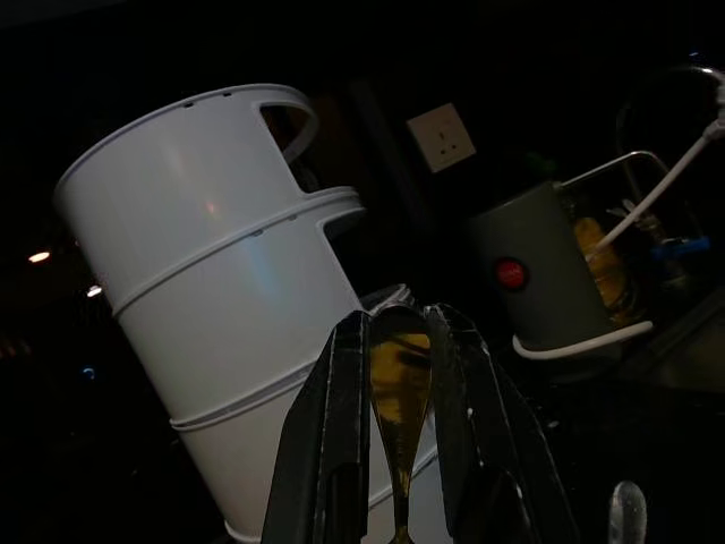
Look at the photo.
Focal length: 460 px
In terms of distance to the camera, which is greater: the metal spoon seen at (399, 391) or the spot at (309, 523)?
the metal spoon seen at (399, 391)
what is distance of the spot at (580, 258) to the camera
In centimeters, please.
The camera is 58.1 centimeters from the spot at (580, 258).
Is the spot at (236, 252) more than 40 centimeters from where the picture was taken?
no
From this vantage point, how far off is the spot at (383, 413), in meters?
About 0.101 meters from the camera.
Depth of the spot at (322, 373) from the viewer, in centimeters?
Maybe 8.2 centimeters.
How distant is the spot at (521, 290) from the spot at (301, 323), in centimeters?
About 34.5 centimeters.
